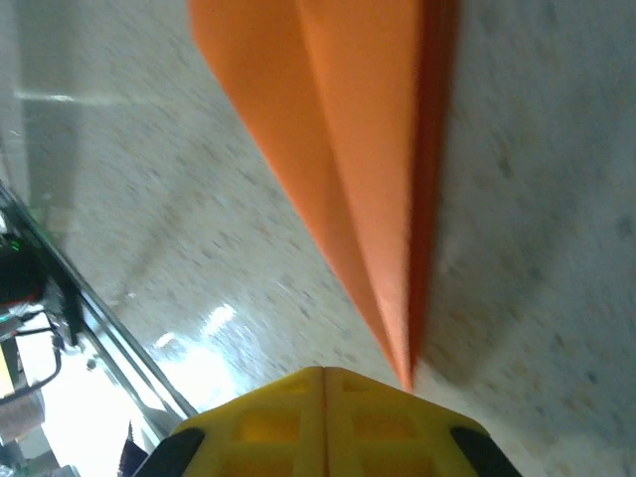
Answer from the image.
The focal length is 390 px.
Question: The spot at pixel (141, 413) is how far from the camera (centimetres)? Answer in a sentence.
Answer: The estimated depth of the spot at pixel (141, 413) from the camera is 28 cm.

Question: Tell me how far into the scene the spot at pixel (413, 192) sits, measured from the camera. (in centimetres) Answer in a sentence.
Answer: Looking through the camera, the spot at pixel (413, 192) is about 9 cm away.

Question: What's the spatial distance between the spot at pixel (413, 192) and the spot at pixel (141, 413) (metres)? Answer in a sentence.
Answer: Going straight from the spot at pixel (413, 192) to the spot at pixel (141, 413) covers 0.28 m.

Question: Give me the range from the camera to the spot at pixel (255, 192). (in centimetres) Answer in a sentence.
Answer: The estimated depth of the spot at pixel (255, 192) from the camera is 13 cm.

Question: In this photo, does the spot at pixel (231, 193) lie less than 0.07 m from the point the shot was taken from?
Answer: no

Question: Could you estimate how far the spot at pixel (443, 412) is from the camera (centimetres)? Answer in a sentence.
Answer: The spot at pixel (443, 412) sits 7 cm from the camera.

